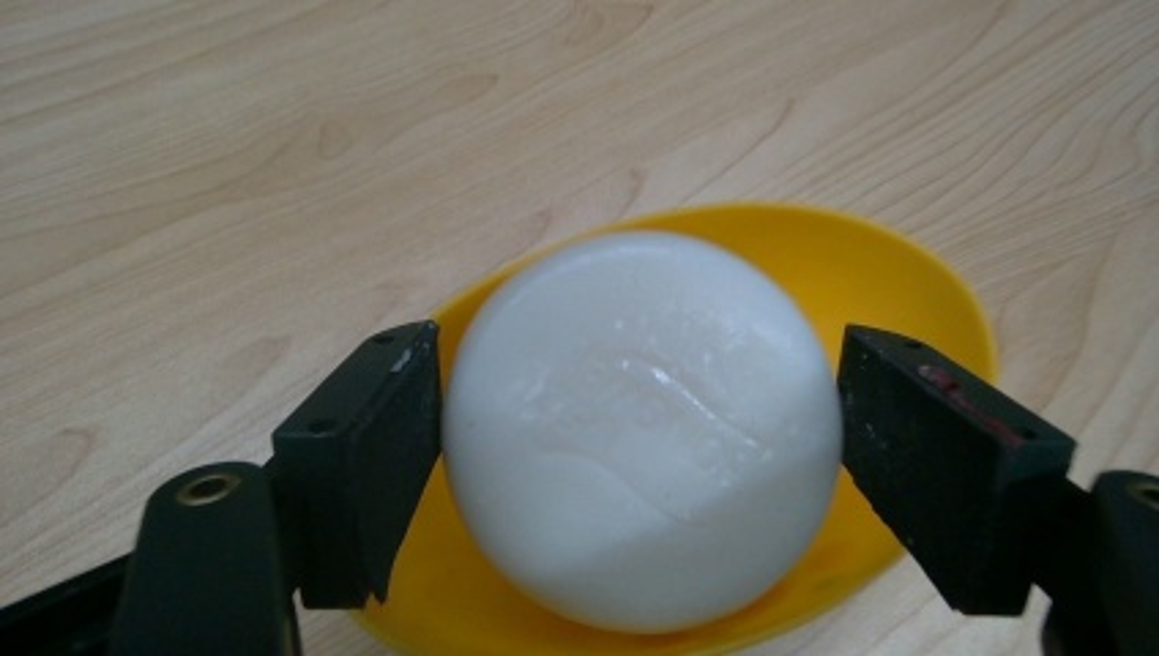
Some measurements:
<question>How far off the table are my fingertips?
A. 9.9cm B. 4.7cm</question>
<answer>B</answer>
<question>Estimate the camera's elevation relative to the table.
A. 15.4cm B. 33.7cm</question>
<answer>A</answer>
